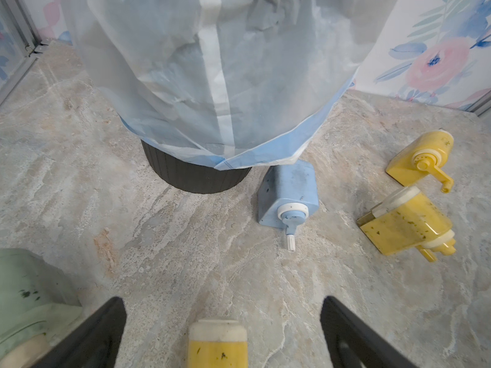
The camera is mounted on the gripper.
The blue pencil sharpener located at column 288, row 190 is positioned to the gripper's right.
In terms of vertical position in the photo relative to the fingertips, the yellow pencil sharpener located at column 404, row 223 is further up.
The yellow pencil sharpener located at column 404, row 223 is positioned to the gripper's right.
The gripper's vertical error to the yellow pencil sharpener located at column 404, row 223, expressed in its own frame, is 2.9 in down.
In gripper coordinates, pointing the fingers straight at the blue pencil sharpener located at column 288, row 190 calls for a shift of 3.0 in right and 0.9 in down.
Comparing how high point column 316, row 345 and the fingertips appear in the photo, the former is lower.
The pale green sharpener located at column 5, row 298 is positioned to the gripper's left.
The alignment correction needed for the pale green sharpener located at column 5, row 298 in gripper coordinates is 5.9 in left and 1.5 in down.
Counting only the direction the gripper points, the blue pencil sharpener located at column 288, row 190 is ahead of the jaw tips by 5.9 in.
